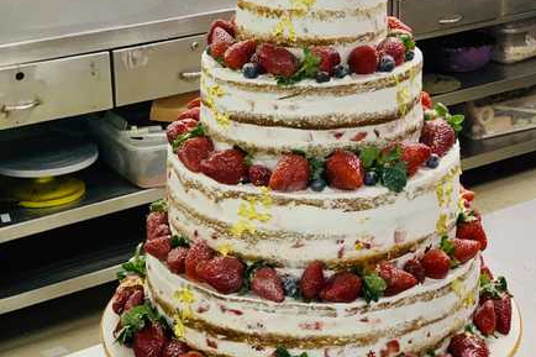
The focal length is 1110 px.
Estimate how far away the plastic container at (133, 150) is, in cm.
313.5
